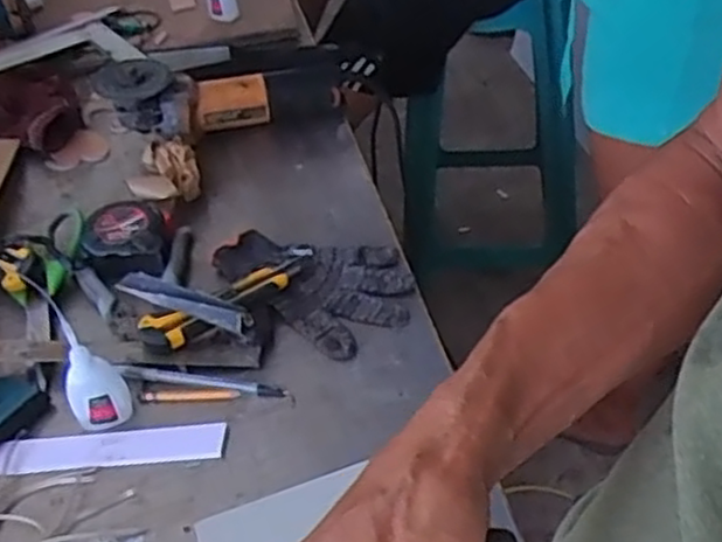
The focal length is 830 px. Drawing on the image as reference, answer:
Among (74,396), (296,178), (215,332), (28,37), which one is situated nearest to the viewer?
(74,396)

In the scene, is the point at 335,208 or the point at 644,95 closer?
the point at 335,208

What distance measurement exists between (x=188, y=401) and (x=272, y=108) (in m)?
0.41

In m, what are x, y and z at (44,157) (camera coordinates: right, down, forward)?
(-0.367, -0.132, 0.970)

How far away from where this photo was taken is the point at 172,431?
26.41 inches

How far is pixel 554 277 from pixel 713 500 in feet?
0.40

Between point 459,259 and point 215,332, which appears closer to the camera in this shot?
point 215,332

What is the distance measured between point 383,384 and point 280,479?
11.8 cm

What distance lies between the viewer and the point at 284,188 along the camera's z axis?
0.90 meters

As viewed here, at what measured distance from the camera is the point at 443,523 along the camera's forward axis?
0.914 feet

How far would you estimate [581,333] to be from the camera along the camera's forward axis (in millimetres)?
348

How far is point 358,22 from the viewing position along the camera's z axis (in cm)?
126.6

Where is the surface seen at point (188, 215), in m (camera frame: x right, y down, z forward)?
(-0.179, -0.058, 0.866)

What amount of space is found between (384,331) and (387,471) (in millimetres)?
441

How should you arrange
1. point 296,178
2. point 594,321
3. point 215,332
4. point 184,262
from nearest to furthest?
1. point 594,321
2. point 215,332
3. point 184,262
4. point 296,178

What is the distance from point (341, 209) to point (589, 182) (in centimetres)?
104.7

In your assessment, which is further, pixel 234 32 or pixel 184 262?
pixel 234 32

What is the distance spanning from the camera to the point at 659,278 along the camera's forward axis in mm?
368

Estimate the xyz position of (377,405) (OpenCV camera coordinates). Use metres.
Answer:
(0.014, 0.110, 0.676)

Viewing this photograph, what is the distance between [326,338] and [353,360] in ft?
0.12

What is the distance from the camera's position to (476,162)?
6.241 feet

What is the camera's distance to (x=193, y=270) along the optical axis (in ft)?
2.69

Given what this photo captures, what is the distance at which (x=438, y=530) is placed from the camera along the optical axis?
0.28m
